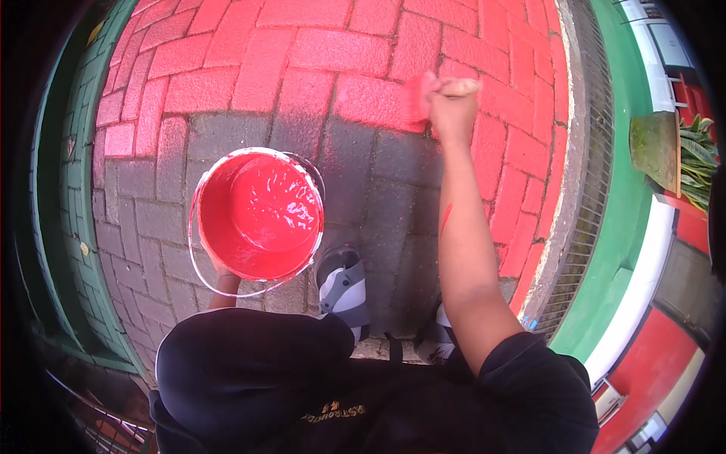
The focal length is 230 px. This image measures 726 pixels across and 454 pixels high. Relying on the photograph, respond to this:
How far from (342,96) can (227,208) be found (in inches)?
11.90

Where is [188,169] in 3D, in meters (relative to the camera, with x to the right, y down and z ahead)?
(-0.414, -0.127, 0.396)

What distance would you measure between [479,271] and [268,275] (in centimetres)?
29.5

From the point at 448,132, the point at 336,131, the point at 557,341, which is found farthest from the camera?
the point at 557,341

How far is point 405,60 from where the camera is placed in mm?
402

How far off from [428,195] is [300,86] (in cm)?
35.4

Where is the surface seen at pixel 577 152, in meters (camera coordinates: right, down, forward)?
(0.737, -0.259, 0.554)

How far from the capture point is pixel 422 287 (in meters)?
0.560

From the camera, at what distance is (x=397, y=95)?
424mm

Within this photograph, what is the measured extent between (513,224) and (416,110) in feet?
1.357

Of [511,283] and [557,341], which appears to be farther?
[557,341]

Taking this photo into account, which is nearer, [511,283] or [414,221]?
[414,221]

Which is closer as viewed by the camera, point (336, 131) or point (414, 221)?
point (336, 131)

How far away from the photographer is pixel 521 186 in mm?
535

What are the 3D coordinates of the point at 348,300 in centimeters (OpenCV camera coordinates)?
(-5.0, 16.0, 47.9)

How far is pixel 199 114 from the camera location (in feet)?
1.189

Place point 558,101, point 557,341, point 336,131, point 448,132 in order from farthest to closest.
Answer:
1. point 557,341
2. point 558,101
3. point 336,131
4. point 448,132

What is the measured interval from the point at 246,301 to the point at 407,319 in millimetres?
425

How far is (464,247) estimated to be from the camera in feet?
0.998

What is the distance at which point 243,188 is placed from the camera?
35.2 centimetres

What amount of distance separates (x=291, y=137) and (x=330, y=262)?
0.267 meters

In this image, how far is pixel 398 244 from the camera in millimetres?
517

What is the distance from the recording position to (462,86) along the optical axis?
27.0cm
